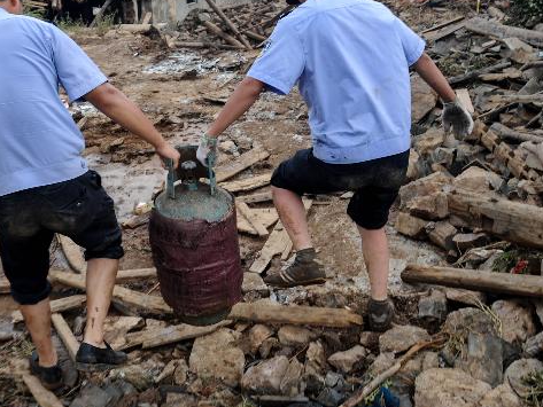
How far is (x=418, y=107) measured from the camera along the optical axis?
7.29m

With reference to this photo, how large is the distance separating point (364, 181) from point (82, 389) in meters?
1.91

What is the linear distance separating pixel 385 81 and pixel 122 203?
12.0 ft

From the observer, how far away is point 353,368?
10.8ft

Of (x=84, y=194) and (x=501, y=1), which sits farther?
(x=501, y=1)

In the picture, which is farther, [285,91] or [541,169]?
[541,169]

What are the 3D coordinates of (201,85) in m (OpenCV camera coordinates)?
(-1.32, -2.22, 10.72)

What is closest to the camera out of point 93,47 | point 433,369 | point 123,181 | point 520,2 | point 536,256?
point 433,369

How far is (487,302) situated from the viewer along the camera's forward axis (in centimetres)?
364

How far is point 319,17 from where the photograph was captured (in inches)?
115

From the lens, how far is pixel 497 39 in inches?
355

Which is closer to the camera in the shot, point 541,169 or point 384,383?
point 384,383

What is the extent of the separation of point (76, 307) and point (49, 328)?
80 centimetres

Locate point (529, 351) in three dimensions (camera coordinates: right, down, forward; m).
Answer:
(1.27, 0.72, 3.21)

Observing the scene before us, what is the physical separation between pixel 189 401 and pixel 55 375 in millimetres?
758

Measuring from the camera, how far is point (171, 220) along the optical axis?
3.12 metres

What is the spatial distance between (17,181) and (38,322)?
86cm

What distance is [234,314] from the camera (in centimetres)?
361

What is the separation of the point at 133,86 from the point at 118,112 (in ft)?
27.1

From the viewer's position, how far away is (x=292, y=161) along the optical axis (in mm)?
3465

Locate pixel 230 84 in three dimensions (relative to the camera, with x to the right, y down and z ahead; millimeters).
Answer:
(-770, -2214, 10639)

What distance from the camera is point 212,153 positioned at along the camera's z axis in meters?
3.19

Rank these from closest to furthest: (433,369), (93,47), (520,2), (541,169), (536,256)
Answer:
1. (433,369)
2. (536,256)
3. (541,169)
4. (520,2)
5. (93,47)
